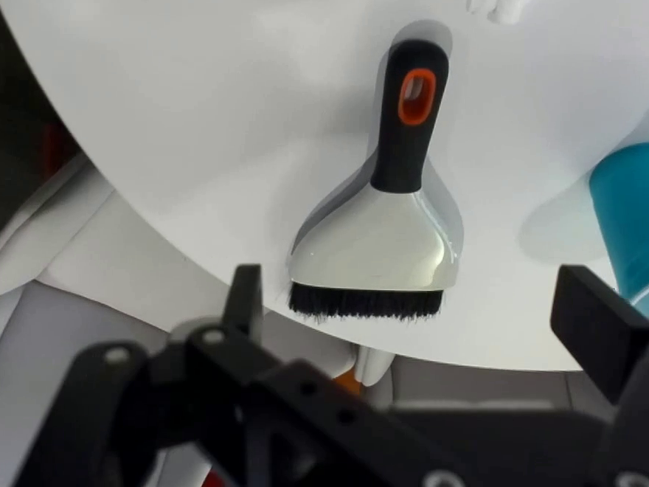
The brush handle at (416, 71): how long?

around 10.3 centimeters

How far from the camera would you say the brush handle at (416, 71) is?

Roughly 31.6 centimeters from the viewpoint.

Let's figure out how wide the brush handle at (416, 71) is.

About 3.5 centimeters, judging by the image.

